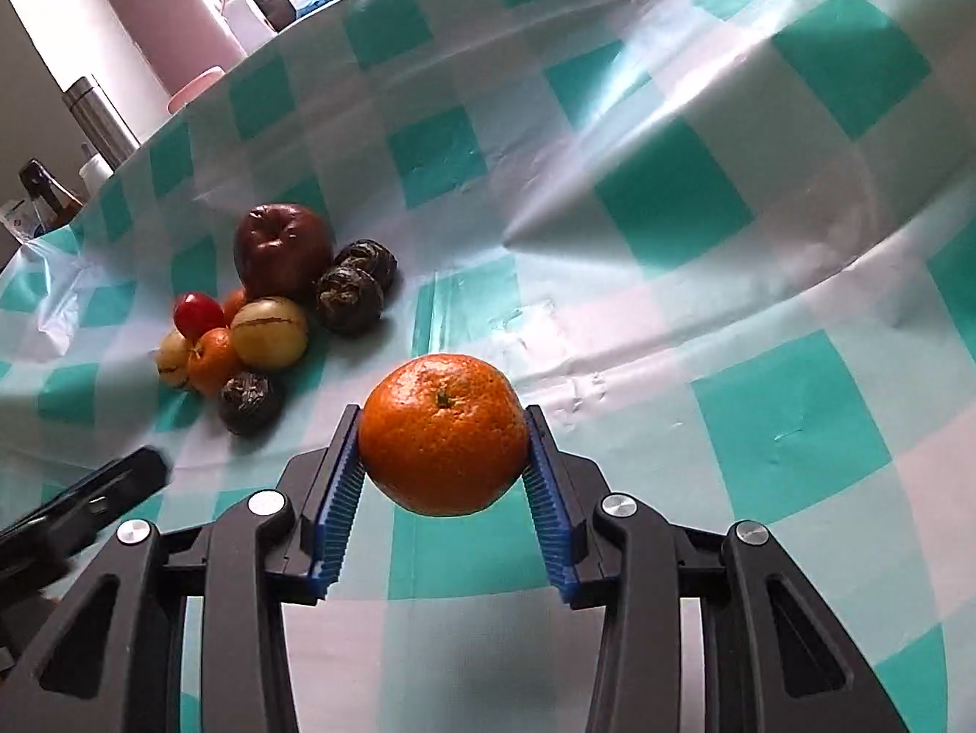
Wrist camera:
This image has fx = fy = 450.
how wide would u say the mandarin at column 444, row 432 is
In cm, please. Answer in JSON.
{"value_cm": 4.2}
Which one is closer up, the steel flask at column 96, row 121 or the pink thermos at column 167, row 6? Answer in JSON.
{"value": "pink thermos"}
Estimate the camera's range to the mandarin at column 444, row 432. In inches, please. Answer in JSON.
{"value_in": 3.9}
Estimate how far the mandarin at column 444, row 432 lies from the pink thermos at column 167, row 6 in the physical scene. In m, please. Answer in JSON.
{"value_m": 0.659}
